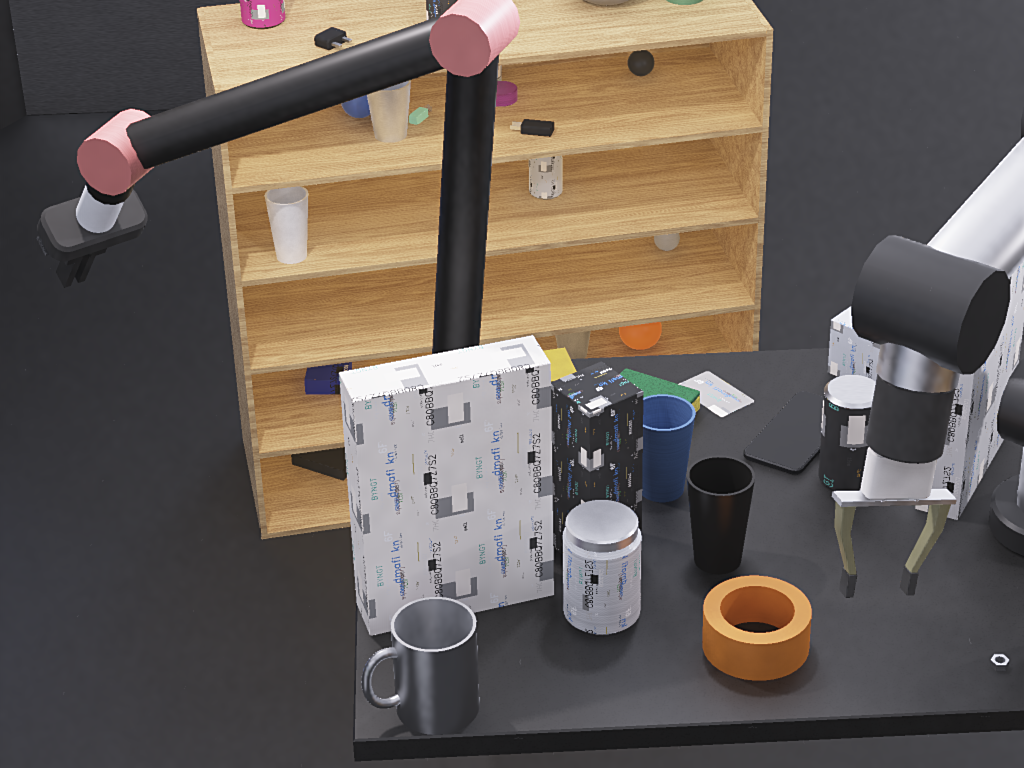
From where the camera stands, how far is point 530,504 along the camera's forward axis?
90.68 inches

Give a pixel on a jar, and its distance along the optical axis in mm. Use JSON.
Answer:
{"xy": [601, 567], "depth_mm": 2267}

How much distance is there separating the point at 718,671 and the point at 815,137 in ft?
8.650

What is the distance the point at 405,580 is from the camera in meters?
2.304

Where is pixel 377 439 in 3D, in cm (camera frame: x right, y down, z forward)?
(-13.2, 5.5, 219.9)

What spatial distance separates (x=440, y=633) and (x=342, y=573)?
1313 mm

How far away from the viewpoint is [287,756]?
125.30 inches

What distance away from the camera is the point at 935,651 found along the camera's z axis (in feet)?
7.512

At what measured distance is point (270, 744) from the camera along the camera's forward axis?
126.15 inches

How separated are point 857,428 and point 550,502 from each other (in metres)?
0.383

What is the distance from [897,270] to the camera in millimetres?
1975

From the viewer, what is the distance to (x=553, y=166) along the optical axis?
3.501 metres

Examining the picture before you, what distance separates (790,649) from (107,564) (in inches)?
63.35

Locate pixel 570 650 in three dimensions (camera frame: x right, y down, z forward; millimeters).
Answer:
(60, 275, 2303)

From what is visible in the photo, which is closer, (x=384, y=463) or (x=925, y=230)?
(x=384, y=463)

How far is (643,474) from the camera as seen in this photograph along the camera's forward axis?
8.203ft

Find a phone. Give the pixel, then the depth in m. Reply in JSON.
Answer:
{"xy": [790, 435], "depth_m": 2.603}

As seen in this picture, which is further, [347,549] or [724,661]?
[347,549]

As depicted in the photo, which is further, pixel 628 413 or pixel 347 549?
pixel 347 549
